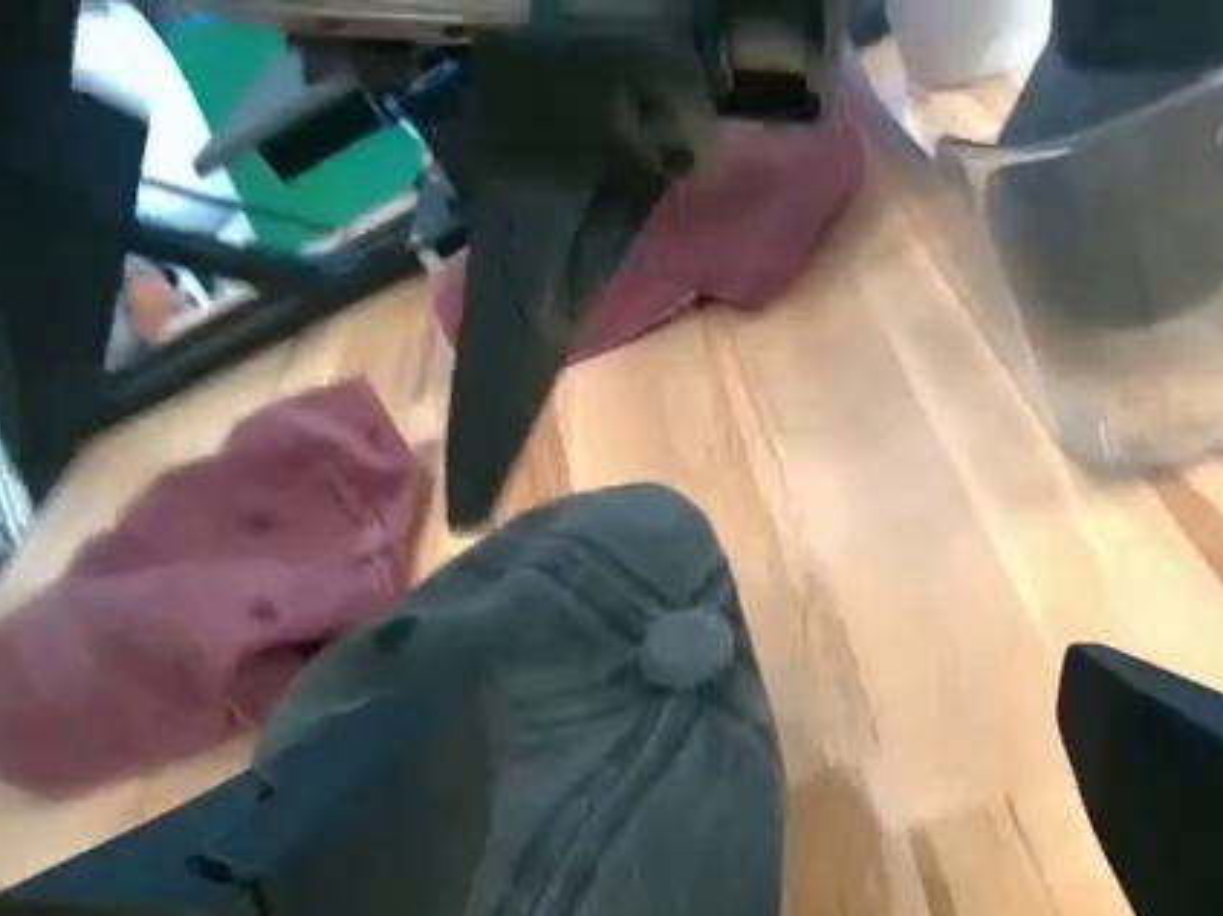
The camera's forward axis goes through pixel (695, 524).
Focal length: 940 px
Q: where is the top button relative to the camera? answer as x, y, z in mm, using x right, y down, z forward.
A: (-4, 20, 171)
